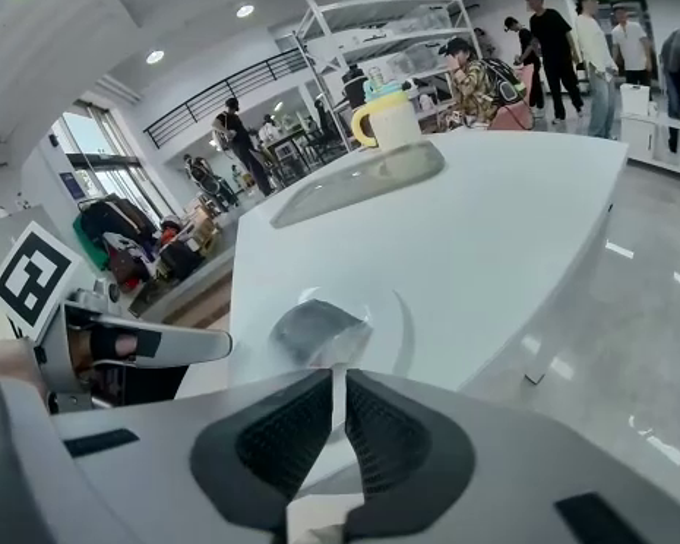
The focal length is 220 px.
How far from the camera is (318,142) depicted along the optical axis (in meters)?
3.85

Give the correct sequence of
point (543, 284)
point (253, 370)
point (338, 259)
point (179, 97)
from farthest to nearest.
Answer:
1. point (179, 97)
2. point (338, 259)
3. point (253, 370)
4. point (543, 284)

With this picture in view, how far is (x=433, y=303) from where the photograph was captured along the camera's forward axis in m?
0.15

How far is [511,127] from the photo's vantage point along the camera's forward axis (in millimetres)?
1155

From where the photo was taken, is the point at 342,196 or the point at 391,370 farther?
the point at 342,196

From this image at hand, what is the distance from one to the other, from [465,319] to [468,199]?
16.3 cm

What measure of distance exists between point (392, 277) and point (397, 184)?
0.20 m

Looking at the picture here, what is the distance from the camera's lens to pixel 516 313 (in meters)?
0.12

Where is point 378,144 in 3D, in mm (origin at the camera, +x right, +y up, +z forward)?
(106, 357, 559)

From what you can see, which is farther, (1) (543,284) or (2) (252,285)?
(2) (252,285)

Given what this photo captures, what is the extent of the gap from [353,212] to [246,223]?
0.42 metres

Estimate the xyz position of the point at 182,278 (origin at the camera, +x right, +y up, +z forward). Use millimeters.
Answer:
(-1774, -87, 2189)

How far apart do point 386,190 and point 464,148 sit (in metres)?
0.19

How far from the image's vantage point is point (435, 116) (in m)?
1.84

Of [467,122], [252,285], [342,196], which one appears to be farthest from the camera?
[467,122]

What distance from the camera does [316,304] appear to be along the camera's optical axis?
168mm

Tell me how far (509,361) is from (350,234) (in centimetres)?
21.6

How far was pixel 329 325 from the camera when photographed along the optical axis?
0.14 metres

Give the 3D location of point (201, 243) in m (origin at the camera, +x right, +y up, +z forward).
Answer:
(-1.700, 0.338, 2.440)

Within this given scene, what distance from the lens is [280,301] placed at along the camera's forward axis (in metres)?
0.23

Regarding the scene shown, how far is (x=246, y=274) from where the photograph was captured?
0.33m

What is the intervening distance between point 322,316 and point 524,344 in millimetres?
136

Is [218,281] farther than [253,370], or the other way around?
[218,281]
